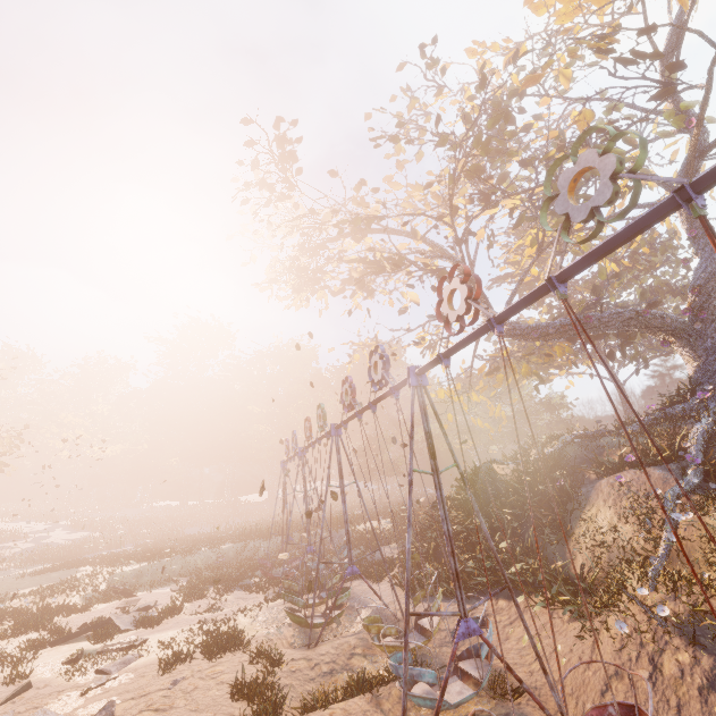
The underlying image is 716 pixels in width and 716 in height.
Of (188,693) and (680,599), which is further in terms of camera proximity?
(188,693)

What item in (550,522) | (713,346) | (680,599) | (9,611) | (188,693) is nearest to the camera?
(680,599)

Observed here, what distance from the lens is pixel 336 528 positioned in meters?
28.2

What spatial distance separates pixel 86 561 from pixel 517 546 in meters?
32.9

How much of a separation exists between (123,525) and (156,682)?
53.0 m

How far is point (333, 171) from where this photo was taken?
19.5 metres

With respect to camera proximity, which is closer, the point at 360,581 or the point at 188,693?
the point at 188,693

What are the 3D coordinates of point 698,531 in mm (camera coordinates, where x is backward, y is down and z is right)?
(-8826, 4216, 8248)

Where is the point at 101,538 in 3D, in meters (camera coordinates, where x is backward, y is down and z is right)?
(-46.42, 23.25, -33.03)

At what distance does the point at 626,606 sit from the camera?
25.5 feet

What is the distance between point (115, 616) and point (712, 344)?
27433mm

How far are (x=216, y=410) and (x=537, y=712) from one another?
6689 cm

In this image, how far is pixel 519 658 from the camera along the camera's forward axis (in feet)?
28.9

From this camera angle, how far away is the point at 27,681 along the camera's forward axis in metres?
10.2

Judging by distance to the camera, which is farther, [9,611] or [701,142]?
[9,611]

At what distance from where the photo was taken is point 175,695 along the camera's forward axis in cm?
860

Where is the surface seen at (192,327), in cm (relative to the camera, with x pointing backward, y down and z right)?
(-7697, -645, -3524)

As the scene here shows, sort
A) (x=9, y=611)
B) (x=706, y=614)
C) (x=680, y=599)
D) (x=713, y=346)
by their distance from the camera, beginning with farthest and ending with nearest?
(x=9, y=611) > (x=713, y=346) > (x=680, y=599) > (x=706, y=614)

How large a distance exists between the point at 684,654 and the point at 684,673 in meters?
0.31

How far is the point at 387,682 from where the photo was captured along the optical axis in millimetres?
8105

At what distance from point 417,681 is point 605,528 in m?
7.78

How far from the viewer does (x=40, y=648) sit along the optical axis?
13.1 metres

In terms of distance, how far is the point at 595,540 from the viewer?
36.0 feet
